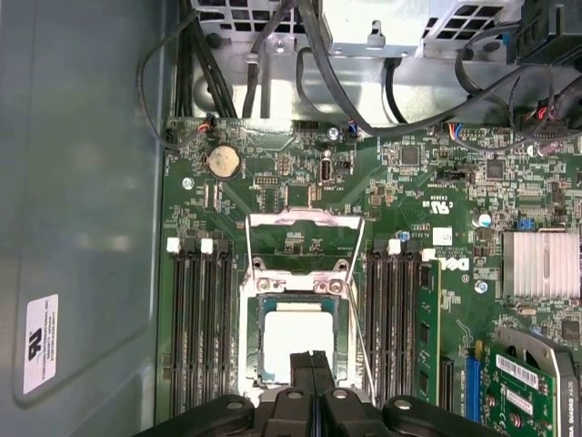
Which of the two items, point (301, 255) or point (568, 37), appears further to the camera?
point (301, 255)

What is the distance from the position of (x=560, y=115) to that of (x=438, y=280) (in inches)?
5.68

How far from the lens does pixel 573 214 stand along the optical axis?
0.24 m

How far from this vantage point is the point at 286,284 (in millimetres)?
229

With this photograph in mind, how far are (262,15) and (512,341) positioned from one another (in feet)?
0.81

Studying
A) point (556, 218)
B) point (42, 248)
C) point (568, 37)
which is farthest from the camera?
point (556, 218)

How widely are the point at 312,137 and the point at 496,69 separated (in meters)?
0.15

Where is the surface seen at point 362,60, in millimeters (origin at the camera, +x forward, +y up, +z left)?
(256, 115, -52)

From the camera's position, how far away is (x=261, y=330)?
0.751 feet

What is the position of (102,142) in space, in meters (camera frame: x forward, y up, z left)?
(0.164, 0.037, 0.086)

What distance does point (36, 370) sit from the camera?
122mm

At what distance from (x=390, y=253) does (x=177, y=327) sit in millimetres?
142

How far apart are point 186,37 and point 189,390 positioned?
0.774ft

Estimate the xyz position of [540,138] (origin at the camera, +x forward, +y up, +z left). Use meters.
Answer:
(0.236, 0.055, -0.167)

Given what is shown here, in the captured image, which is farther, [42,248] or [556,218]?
[556,218]

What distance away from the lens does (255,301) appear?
0.761ft

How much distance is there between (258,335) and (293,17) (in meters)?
0.20

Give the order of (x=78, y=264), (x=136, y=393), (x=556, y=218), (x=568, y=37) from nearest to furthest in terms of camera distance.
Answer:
(x=78, y=264)
(x=568, y=37)
(x=136, y=393)
(x=556, y=218)

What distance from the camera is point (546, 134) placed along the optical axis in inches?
9.37

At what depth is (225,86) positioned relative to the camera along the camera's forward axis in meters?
0.25

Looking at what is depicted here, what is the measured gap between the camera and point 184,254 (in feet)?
0.74

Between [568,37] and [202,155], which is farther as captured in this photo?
[202,155]

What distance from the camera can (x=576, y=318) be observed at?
23.8 centimetres
